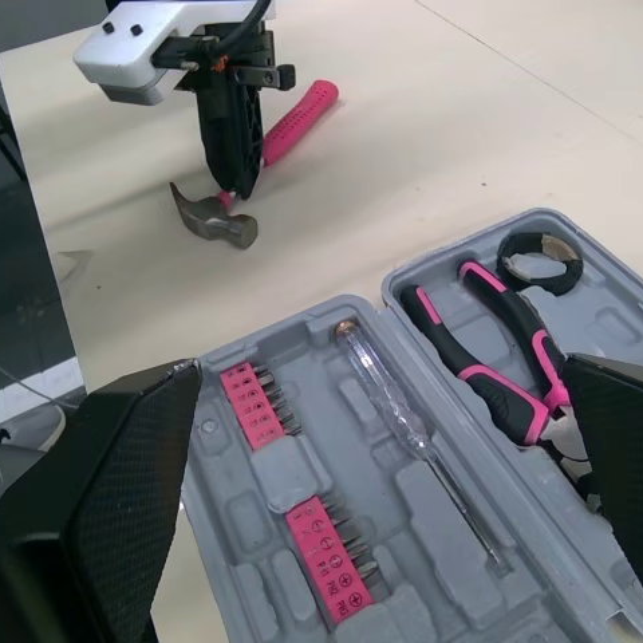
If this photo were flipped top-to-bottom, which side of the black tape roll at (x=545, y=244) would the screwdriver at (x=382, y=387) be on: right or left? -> left
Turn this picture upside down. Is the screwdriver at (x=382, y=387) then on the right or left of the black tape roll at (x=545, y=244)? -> right
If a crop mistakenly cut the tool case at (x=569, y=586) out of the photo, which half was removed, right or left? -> right
